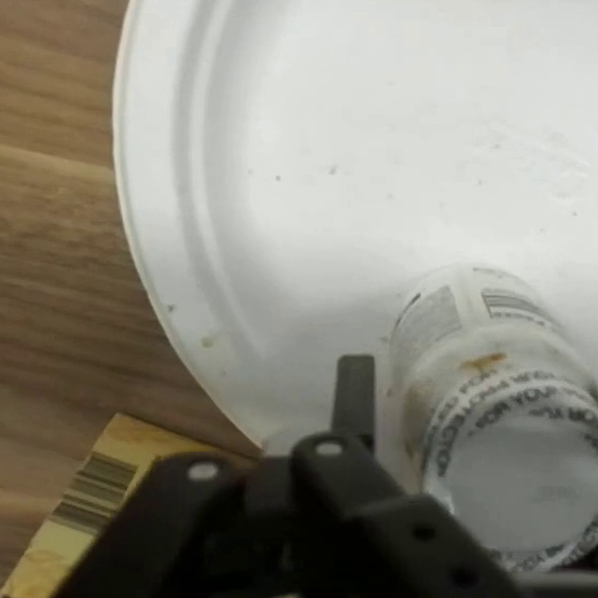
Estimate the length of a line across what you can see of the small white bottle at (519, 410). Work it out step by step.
Physical size ≈ 3.9 cm
Edges: (407, 451), (595, 383)
Apparent size = √((595 - 407)² + (451 - 383)²) = 200 px
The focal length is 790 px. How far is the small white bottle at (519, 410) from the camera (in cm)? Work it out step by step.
Distance = focal length × physical size / apparent size = 790 × 3.9 / 200 = 15.4 cm
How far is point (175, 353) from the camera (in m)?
0.231
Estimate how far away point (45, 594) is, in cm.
16.3
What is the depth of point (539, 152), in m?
0.214
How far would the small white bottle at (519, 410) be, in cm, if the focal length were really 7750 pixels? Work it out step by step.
Distance = focal length × physical size / apparent size = 7750 × 3.9 / 200 = 151.1 cm
